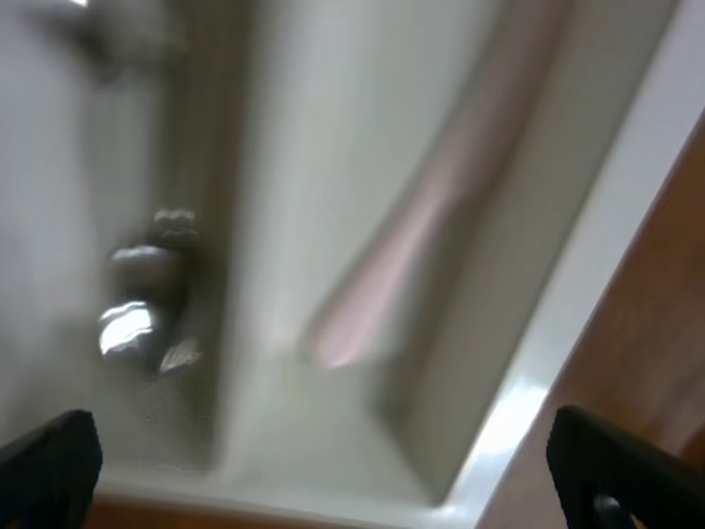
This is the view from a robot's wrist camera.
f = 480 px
[request] Can you tell how far the spot at (663, 278) is from the camera, in millimeters? Answer in a sentence.
[reply] The camera is 217 mm from the spot at (663, 278).
[request] Distance, the spot at (331, 181) to the spot at (118, 494), in millimeters? Tell me briefly.
[reply] Somewhere around 164 mm.
[request] For this image, determine the depth of the spot at (630, 85). In millimeters, please. Answer in a sentence.
[reply] It's about 134 mm away.
[request] Find the real distance, not the image one, between the spot at (105, 53) and the spot at (663, 278). In millimeters, please. Answer in a sentence.
[reply] I get 244 mm.
[request] Give the depth of the spot at (118, 494) relative to the camera. In millimeters, please. Tell me briefly.
[reply] Somewhere near 203 mm.
[request] Range to the spot at (363, 34), in millimeters? Tell me briefly.
[reply] Around 163 mm.
